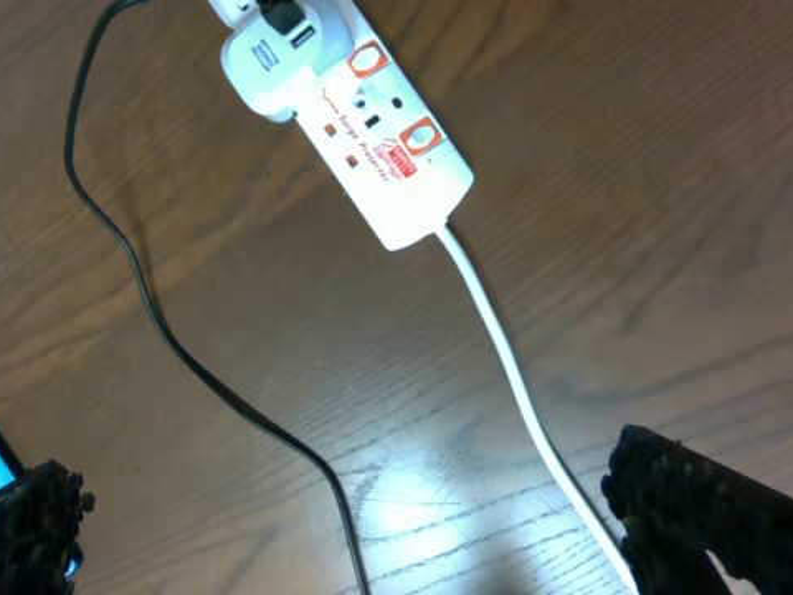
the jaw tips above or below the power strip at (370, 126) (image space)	below
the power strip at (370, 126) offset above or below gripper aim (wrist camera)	3.2 cm up
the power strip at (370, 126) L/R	right
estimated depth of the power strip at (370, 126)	30.9 cm
